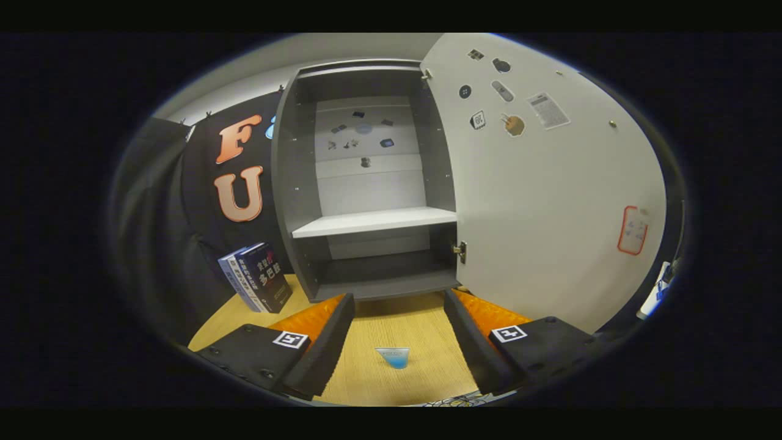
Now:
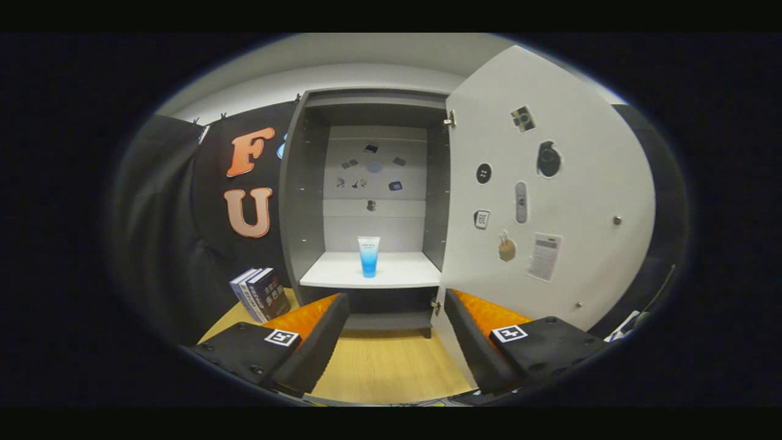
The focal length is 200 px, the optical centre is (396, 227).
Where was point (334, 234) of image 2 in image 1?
[330, 195]
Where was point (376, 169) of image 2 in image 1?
[365, 130]
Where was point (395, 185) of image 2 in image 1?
[387, 142]
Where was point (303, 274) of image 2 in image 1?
[298, 228]
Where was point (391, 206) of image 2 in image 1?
[385, 161]
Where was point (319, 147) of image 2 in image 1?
[308, 112]
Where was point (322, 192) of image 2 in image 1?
[314, 156]
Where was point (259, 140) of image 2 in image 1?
[246, 127]
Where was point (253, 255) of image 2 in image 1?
[247, 239]
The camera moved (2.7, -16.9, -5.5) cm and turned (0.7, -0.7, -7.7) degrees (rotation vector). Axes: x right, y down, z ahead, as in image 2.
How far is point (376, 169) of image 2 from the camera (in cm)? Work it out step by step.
In image 1: (365, 130)
Lens distortion: too large to triangulate
Estimated depth ~ 69.6 cm
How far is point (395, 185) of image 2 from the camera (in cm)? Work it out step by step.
In image 1: (387, 142)
Lens distortion: too large to triangulate
Estimated depth ~ 71.5 cm
